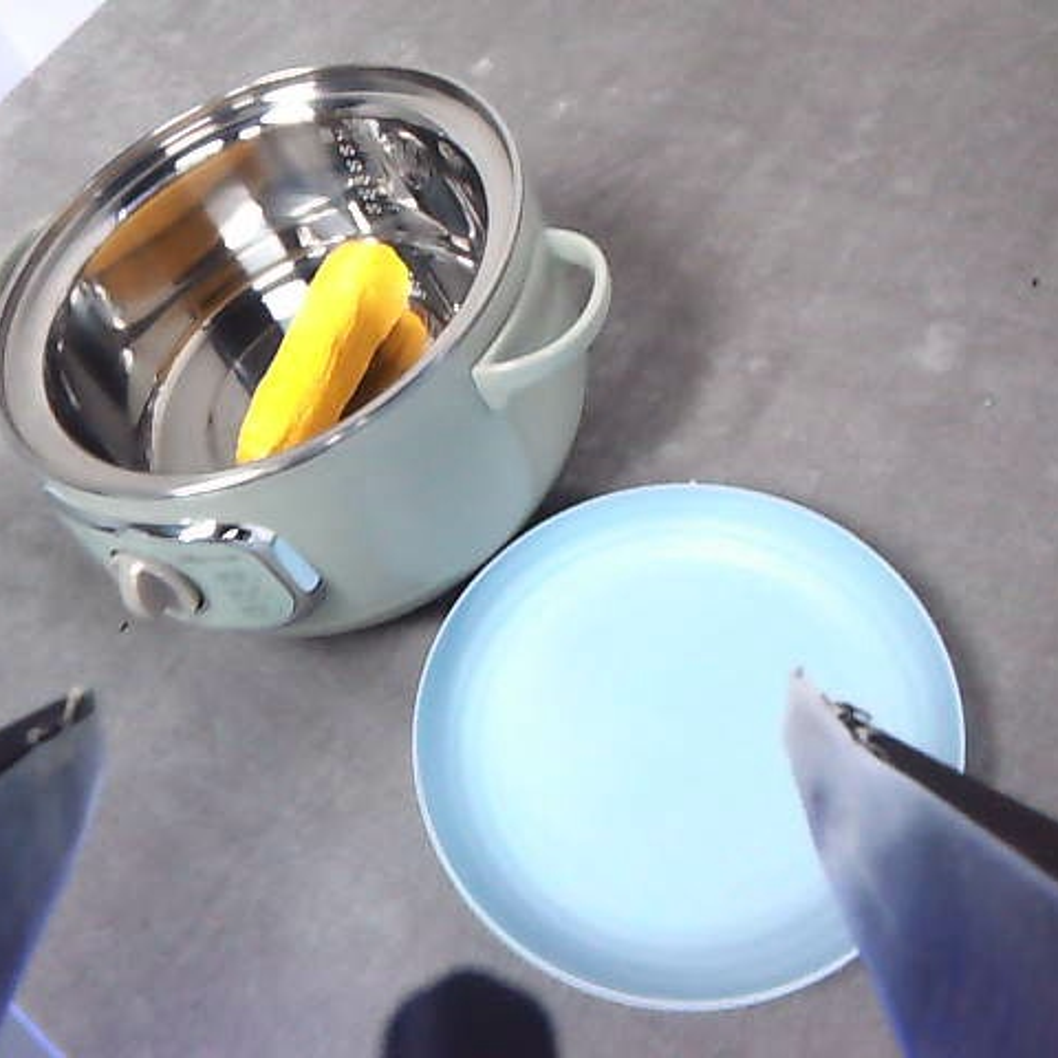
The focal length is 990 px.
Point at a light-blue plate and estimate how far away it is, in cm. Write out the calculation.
Location: (609, 799)
Edges: (546, 968), (807, 510)
Span in the image = sqrt((807 - 546)^2 + (968 - 510)^2) = 527 px
Actual span ≈ 19.8 cm
Distance from the camera = focal length * actual span / span in the image = 990 * 19.8 / 527 = 37.2 cm
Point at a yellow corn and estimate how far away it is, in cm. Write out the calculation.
Location: (360, 287)
Edges: (284, 339), (361, 379)
Span in the image = sqrt((361 - 284)^2 + (379 - 339)^2) = 87 px
Actual span ≈ 3.8 cm
Distance from the camera = focal length * actual span / span in the image = 990 * 3.8 / 87 = 43.2 cm
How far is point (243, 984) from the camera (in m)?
0.389
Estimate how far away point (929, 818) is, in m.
0.100
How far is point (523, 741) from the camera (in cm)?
39.9
